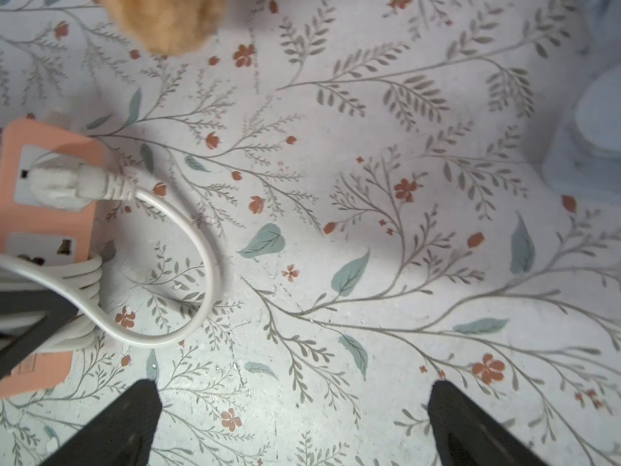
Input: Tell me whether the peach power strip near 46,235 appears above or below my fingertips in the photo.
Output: above
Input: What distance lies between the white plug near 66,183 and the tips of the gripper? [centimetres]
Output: 18.6 cm
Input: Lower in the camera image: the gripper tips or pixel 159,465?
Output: pixel 159,465
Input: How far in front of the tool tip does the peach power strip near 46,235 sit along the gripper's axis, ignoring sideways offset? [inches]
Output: 4.0 in
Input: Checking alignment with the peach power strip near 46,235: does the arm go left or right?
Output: left
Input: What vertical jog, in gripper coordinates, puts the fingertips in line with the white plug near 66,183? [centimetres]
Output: 3.5 cm up
